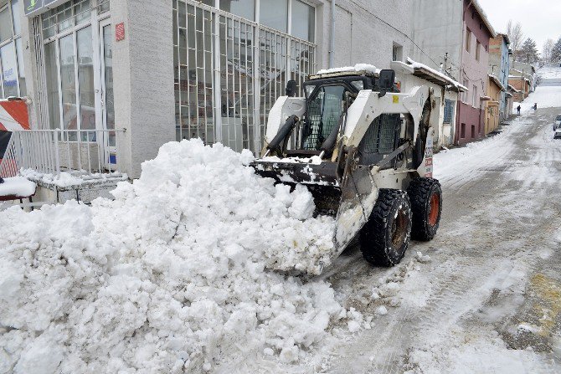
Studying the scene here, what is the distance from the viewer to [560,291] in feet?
12.7

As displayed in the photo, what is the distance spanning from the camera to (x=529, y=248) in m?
5.13

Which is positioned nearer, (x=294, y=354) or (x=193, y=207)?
(x=294, y=354)

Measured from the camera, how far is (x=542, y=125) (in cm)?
3269

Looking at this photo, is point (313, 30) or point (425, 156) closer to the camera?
point (425, 156)

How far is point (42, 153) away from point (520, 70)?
254 ft

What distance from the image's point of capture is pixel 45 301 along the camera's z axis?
2.32 meters

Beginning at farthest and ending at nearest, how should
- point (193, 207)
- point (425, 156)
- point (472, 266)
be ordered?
point (425, 156) > point (472, 266) > point (193, 207)

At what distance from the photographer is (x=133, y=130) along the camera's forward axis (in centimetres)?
587

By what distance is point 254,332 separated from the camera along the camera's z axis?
292cm

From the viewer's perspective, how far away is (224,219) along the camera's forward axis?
3.63 meters

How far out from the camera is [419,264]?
4.52 m

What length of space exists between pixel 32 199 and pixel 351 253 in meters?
5.15

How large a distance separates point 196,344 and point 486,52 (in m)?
31.9

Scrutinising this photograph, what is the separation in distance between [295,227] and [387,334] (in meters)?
1.23

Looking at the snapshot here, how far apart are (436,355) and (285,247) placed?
4.84 ft

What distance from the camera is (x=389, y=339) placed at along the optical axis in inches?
120

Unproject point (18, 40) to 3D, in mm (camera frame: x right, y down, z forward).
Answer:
(-6842, -3819, 9766)

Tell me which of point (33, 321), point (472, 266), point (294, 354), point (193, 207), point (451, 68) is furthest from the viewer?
point (451, 68)

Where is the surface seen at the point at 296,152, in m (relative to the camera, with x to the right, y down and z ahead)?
(0.21, -0.44, 4.82)

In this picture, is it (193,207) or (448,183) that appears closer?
(193,207)

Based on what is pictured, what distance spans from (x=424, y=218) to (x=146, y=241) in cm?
371

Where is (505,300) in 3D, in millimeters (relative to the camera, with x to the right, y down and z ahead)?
(2202, 1115, 3670)
